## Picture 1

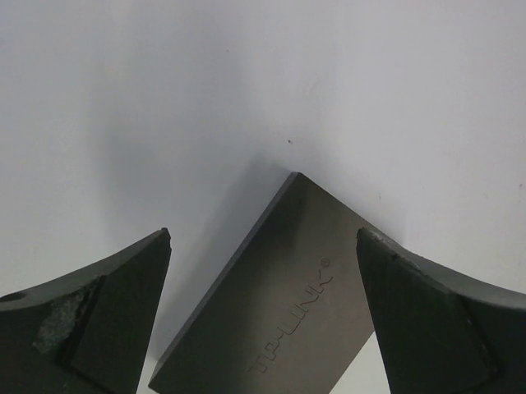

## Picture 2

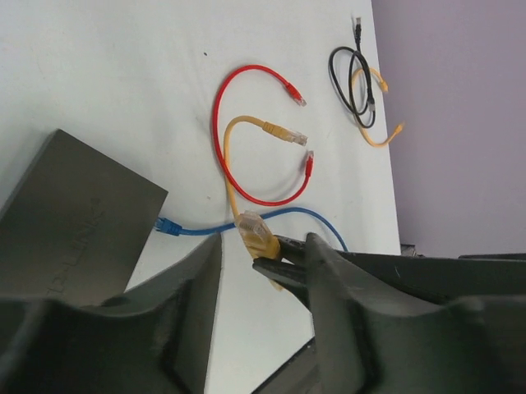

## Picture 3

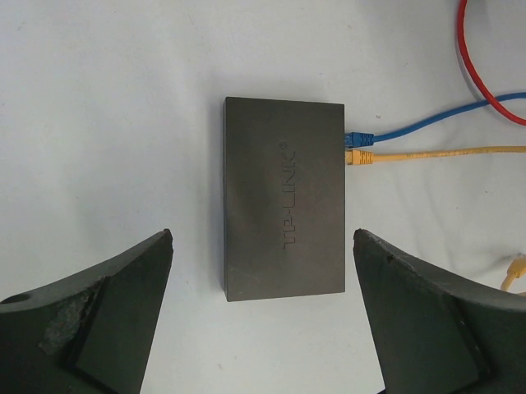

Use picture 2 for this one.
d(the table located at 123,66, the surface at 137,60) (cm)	1.7
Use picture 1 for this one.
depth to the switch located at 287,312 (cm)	19.5
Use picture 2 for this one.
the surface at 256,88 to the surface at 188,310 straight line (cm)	37.3
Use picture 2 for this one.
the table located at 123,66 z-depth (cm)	29.0
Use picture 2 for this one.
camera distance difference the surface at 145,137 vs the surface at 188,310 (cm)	21.7
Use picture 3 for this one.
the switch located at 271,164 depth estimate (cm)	25.4
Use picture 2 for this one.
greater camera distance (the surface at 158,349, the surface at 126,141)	surface at 126,141
